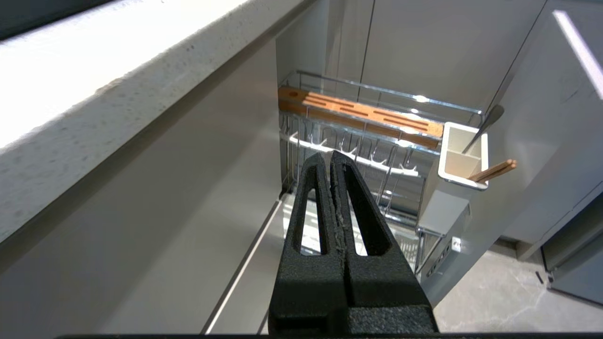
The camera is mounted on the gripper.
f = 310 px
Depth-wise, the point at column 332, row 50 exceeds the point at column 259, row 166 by 9.3 in.
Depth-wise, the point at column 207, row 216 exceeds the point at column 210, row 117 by 2.2 in.
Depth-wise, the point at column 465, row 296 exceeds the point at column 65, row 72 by 29.3 in.
